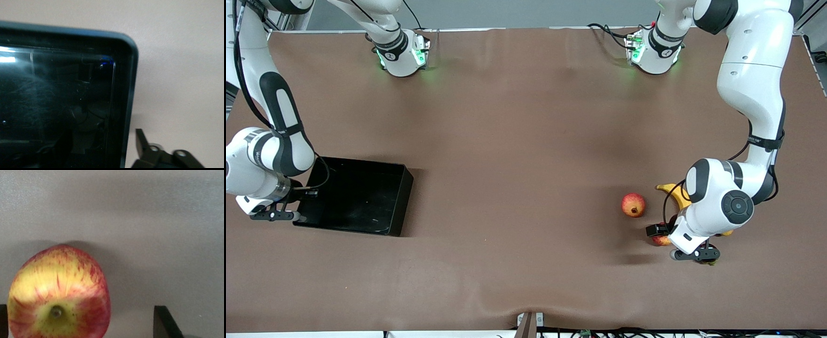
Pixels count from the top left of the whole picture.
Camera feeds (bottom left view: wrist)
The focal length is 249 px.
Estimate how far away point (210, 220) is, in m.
0.21
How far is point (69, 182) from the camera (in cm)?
20.4
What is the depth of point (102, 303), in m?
0.15
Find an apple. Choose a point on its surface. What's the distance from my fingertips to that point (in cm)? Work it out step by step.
Where the fingertips would meet: at (80, 319), depth ≈ 16.4 cm
Apple: at (59, 303), depth ≈ 15.2 cm
Forward = object depth − fingertip depth = 15.2 − 16.4 = -1.2 cm
Right of the fingertips ≈ -1.2 cm
Down from the fingertips ≈ -1.4 cm
Distance = √(forward² + right² + down²) = √((-1.2)² + (-1.2)² + (-1.4)²) = 2.2 cm
